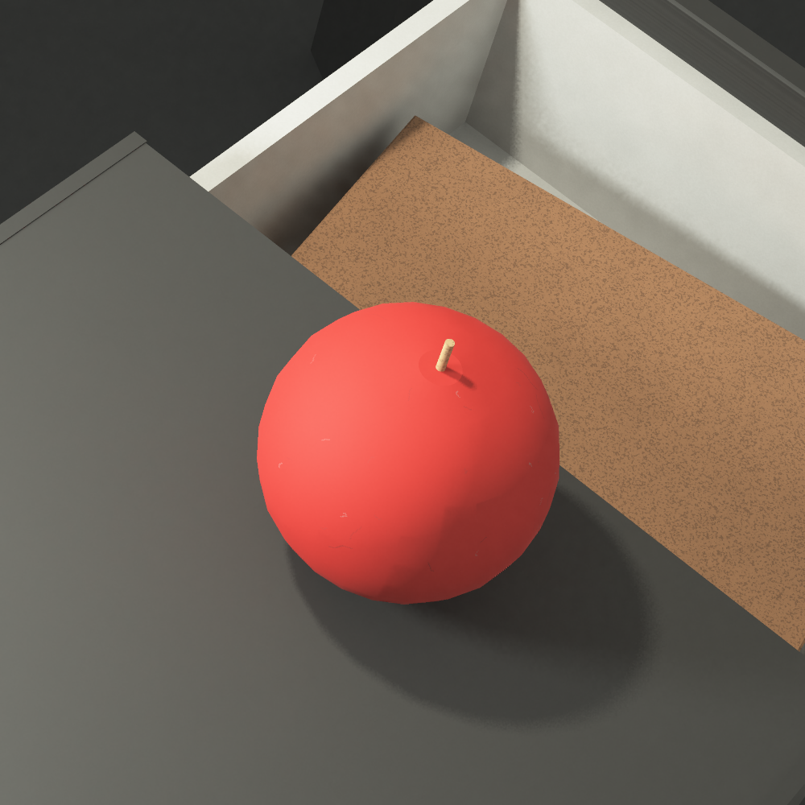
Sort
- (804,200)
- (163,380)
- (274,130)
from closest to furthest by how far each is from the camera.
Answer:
(163,380) → (274,130) → (804,200)

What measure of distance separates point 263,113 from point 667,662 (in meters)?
1.746

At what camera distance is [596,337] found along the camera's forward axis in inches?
32.62

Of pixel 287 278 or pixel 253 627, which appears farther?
pixel 287 278

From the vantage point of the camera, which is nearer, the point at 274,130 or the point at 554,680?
the point at 554,680

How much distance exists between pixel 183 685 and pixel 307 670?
0.033m

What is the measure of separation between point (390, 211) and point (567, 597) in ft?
0.670

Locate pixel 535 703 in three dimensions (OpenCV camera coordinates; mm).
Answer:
(35, 80, 660)

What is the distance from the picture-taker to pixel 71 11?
2402mm

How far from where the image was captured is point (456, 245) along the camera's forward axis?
2.757 feet

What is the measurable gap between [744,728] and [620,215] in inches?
11.52

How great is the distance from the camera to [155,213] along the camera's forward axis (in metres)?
0.735

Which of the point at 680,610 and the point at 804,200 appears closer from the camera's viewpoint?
the point at 680,610

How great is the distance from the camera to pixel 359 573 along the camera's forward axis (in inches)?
24.92

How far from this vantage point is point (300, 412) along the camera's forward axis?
0.629 m

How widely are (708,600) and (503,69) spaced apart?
0.940ft

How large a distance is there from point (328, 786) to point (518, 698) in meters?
0.060

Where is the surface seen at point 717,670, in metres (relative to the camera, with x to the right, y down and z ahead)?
(0.086, 0.073, 0.680)

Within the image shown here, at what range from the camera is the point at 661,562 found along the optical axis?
698mm

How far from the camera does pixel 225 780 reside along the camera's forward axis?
626mm

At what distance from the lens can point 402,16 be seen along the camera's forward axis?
2.230 m

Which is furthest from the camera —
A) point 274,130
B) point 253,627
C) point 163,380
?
point 274,130

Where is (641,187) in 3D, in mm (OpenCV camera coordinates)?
(87, -78, 902)
